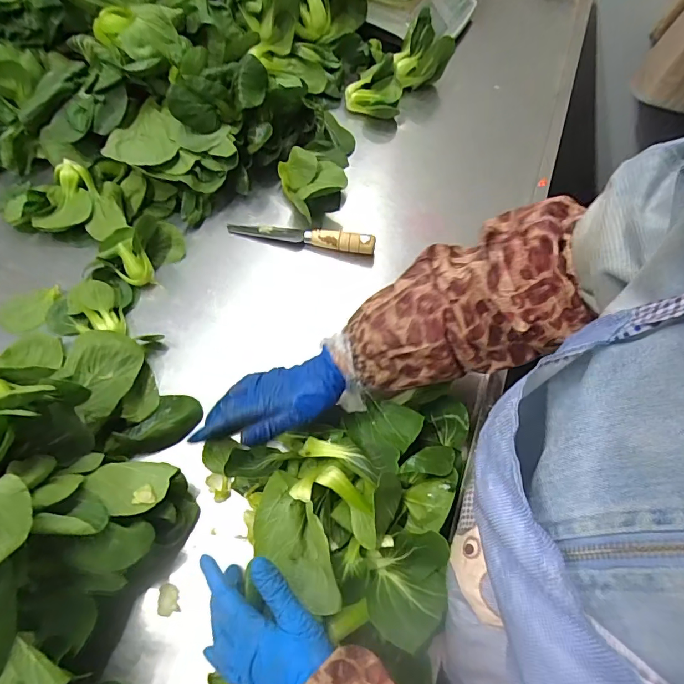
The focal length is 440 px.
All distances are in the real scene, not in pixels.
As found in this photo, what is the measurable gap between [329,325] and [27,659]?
1.416 ft

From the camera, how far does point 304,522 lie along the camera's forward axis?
0.376 metres

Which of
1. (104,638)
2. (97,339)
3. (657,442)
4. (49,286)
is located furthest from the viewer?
(49,286)

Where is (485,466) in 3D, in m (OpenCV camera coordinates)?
(0.074, 0.065, 0.230)

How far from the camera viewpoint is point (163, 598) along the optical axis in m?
0.394

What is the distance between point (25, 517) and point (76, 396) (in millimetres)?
110

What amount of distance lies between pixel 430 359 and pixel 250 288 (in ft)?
0.960

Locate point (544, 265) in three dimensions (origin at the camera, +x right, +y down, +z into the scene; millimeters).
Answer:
(156, -59, 341)

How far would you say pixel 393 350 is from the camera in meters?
0.393

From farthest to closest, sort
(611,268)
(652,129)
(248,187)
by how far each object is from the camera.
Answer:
(652,129) → (248,187) → (611,268)

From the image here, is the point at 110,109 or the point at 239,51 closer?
the point at 110,109

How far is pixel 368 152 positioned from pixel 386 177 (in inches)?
2.64

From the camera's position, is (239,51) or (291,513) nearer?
(291,513)

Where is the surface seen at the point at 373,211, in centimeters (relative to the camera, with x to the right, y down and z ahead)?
(4.4, -18.5, 62.8)

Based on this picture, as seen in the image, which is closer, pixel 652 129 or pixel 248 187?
pixel 248 187

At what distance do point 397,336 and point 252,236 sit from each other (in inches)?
11.98

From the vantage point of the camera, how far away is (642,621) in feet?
0.523

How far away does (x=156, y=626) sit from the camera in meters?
0.385

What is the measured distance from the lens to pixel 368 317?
404 millimetres

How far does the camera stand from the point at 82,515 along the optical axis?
1.101 ft

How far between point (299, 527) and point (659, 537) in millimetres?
272

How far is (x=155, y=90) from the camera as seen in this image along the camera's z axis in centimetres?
54.9

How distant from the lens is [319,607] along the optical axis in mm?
348
